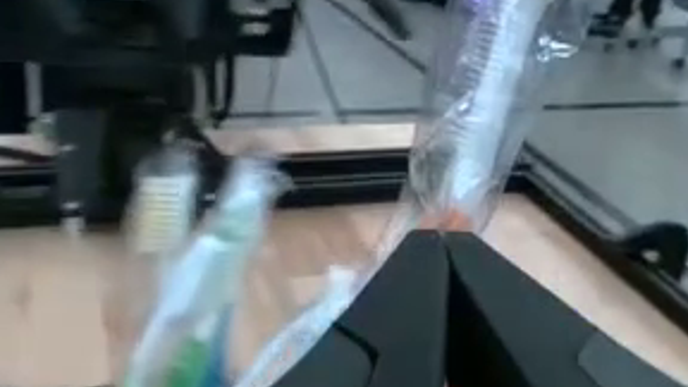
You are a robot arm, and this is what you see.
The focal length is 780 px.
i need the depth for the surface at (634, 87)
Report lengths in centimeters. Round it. 421
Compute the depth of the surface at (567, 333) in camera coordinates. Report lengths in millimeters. 74
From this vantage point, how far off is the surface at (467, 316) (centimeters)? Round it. 9
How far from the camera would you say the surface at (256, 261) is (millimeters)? 604
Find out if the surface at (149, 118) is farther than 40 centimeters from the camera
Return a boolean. true
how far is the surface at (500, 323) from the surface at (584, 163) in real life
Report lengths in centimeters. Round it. 327
